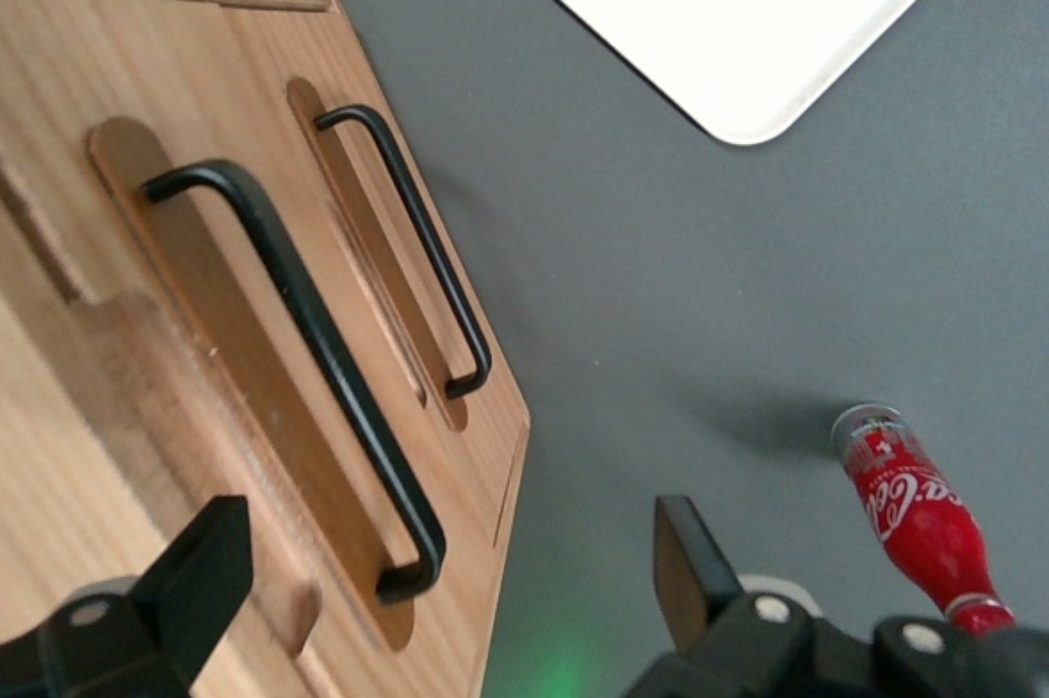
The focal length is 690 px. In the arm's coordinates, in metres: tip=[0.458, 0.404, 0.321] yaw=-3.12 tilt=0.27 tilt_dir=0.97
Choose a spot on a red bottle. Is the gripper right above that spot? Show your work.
Red bottle: pixel (928, 533)
Spot straight below the gripper: (551, 185)
Gap right in the image ≈ 0.220 m
Gap up in the image ≈ -0.168 m
Image right, in the arm's axes = (cos(yaw), sin(yaw)) = (cos(-3.12), sin(-3.12)) = (-1.000, -0.022)
Image up, in the arm's axes = (-sin(yaw), cos(yaw)) = (0.022, -1.000)
Move = gap right × image right + gap up × image up = 0.220 × (-1.000, -0.022) + (-0.168) × (0.022, -1.000) = (-0.224, 0.163) m
New position = tip + move = (0.458, 0.404) + (-0.224, 0.163) = (0.234, 0.567) m
Length of the move = √((-0.224)² + 0.163²) = 0.277 m
Lined up (within 0.02 m)? 0.277 ≥ 0.02, so no
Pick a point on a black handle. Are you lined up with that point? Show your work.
Black handle: pixel (219, 175)
Spot straight below the gripper: (551, 185)
Gap right in the image ≈ -0.078 m
Gap up in the image ≈ 0.064 m
Image right, in the arm's axes = (cos(yaw), sin(yaw)) = (cos(-3.12), sin(-3.12)) = (-1.000, -0.022)
Image up, in the arm's axes = (-sin(yaw), cos(yaw)) = (0.022, -1.000)
Move = gap right × image right + gap up × image up = -0.078 × (-1.000, -0.022) + 0.064 × (0.022, -1.000) = (0.079, -0.062) m
New position = tip + move = (0.458, 0.404) + (0.079, -0.062) = (0.537, 0.342) m
Length of the move = √(0.079² + (-0.062)²) = 0.100 m
Lined up (within 0.02 m)? 0.100 ≥ 0.02, so no
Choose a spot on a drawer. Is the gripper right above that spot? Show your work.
Drawer: pixel (34, 64)
Spot straight below the gripper: (551, 185)
Gap right in the image ≈ -0.122 m
Gap up in the image ≈ 0.097 m
Image right, in the arm's axes = (cos(yaw), sin(yaw)) = (cos(-3.12), sin(-3.12)) = (-1.000, -0.022)
Image up, in the arm's axes = (-sin(yaw), cos(yaw)) = (0.022, -1.000)
Move = gap right × image right + gap up × image up = -0.122 × (-1.000, -0.022) + 0.097 × (0.022, -1.000) = (0.124, -0.094) m
New position = tip + move = (0.458, 0.404) + (0.124, -0.094) = (0.582, 0.310) m
Length of the move = √(0.124² + (-0.094)²) = 0.156 m
Lined up (within 0.02 m)? 0.156 ≥ 0.02, so no
